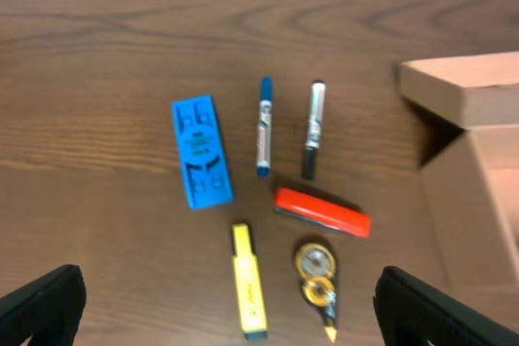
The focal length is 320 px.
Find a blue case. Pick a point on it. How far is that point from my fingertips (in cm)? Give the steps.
Where the fingertips would meet: pixel (224, 283), depth ≈ 9.5 cm
Blue case: pixel (200, 145), depth ≈ 38.2 cm
Ahead = object depth − fingertip depth = 38.2 − 9.5 = 28.7 cm
Right of the fingertips ≈ -3.2 cm
Down from the fingertips ≈ -6.4 cm
Distance = √(ahead² + right² + down²) = √(28.7² + (-3.2)² + (-6.4)²) = 29.6 cm
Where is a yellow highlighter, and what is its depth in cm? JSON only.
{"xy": [245, 259], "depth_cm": 34.0}
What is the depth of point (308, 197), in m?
0.334
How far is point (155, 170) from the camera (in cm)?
40.5
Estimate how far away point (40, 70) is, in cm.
48.2
